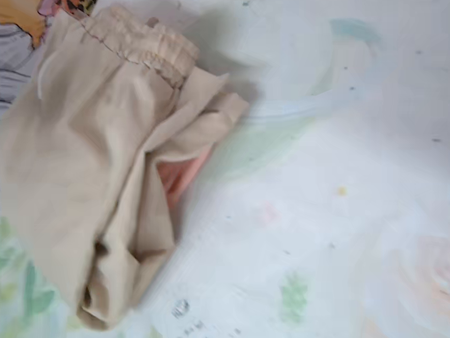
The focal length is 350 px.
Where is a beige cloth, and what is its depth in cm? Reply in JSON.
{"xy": [117, 107], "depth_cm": 30.5}
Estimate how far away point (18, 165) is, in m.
0.36
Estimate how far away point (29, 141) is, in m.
0.36
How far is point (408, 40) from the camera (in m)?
0.27
